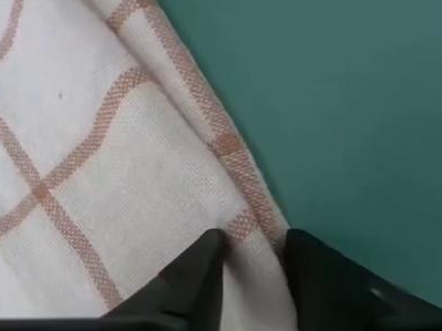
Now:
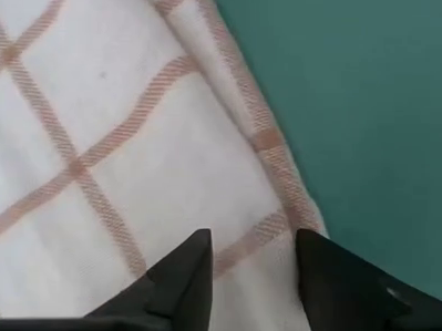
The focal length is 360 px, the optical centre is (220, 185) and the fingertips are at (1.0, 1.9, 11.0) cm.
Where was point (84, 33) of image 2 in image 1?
[39, 56]
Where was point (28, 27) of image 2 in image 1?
out of view
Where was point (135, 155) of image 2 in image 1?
[96, 172]
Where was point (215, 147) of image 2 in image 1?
[175, 156]
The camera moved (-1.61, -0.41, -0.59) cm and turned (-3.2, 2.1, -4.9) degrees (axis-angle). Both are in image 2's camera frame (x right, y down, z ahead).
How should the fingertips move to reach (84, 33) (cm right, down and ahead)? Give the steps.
Match in image 1: (39, 56)
Lens distortion: small
Without the rotation = (39, 56) rotated by (3.2, -2.1, 4.9) degrees = (31, 14)
Disparity in x = 31 - 84 = -53 px
Pixels from centre = 31 - 220 = -189 px
Depth = (focal length × move right - pixels from centre × move ahead) / disparity = (360 × (-1.61) - (-189) × (-0.59)) / (-53) = (-579.6 - 111.51) / (-53) = -691.11 / (-53) = 13.0 cm
Right of the camera = (x - centre x) × depth / focal length = (84 - 220) × 13.0 / 360 = -4.9 cm
Down from the camera = (y - centre y) × depth / focal length = (33 - 185) × 13.0 / 360 = -5.5 cm
Offset = (right, down, depth) - fingertips = (-4.9, -5.5, 13.0) - (1.0, 1.9, 11.0) = (-5.9, -7.4, 2.0) cm
If I closed now, would that point be between the fingertips? no
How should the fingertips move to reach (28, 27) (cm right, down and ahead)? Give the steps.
Match in image 1: out of view, so can't triangulate
Estimated depth ≈ 13.2 cm
Right of the camera = (x - centre x) × depth / focal length = (28 - 220) × 13.2 / 360 = -7.0 cm
Down from the camera = (y - centre y) × depth / focal length = (27 - 185) × 13.2 / 360 = -5.8 cm
Offset = (right, down, depth) - fingertips = (-7.0, -5.8, 13.2) - (1.0, 1.9, 11.0) = (-8.0, -7.7, 2.2) cm
If I closed now, would that point be between the fingertips? no
